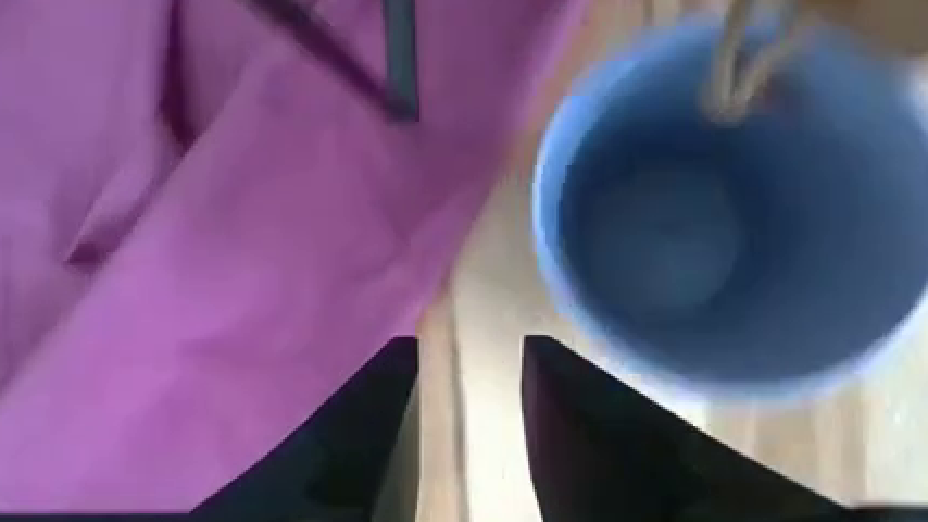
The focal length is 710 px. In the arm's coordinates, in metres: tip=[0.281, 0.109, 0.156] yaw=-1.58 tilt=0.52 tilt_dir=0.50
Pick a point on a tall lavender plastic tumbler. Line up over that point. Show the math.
Tall lavender plastic tumbler: pixel (742, 242)
Spot straight below the gripper: (555, 331)
Gap right in the picture: about 0.065 m
Gap up in the picture: about 0.033 m
Picture right, in the arm's axes = (cos(yaw), sin(yaw)) = (cos(-1.58), sin(-1.58)) = (-0.009, -1.000)
Picture up, in the arm's axes = (-sin(yaw), cos(yaw)) = (1.000, -0.009)
Move = gap right * picture right + gap up * picture up = 0.065 * (-0.009, -1.000) + 0.033 * (1.000, -0.009) = (0.032, -0.065) m
Goal = tip + move = (0.281, 0.109) + (0.032, -0.065) = (0.313, 0.044) m
Length of the move = sqrt(0.032^2 + (-0.065)^2) = 0.072 m
Lined up before moving (within 0.02 m)? 0.072 >= 0.02, so no
